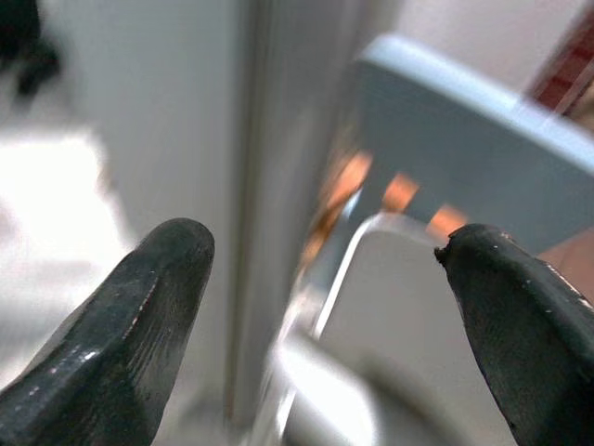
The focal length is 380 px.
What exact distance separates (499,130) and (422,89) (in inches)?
4.14

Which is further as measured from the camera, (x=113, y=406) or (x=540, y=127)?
(x=540, y=127)

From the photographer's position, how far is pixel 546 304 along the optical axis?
66 millimetres

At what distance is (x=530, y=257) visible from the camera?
0.258ft

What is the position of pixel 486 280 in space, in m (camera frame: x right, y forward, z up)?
(0.041, 0.082, -0.013)

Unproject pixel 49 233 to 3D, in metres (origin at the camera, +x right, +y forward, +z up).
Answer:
(-0.606, 0.913, -0.034)

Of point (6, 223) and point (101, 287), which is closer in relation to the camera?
point (101, 287)

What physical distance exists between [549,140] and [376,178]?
0.816 ft

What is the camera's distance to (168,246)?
0.08m

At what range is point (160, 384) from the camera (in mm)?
72

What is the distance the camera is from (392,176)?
1.934ft

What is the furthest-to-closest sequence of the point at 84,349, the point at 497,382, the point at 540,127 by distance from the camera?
the point at 540,127, the point at 497,382, the point at 84,349

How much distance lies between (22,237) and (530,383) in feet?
3.57

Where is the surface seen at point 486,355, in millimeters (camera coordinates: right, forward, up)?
(42, 83, -30)

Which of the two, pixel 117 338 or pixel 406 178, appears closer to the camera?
pixel 117 338

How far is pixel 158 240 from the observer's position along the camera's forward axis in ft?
0.27

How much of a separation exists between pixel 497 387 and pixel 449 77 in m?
0.46

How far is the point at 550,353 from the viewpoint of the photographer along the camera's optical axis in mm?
64

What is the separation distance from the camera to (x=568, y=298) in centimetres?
6.6

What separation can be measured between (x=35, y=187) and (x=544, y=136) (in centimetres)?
113.3

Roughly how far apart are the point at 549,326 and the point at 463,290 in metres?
0.03

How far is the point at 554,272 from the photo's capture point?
7.4cm

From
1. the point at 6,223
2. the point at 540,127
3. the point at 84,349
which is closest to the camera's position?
the point at 84,349
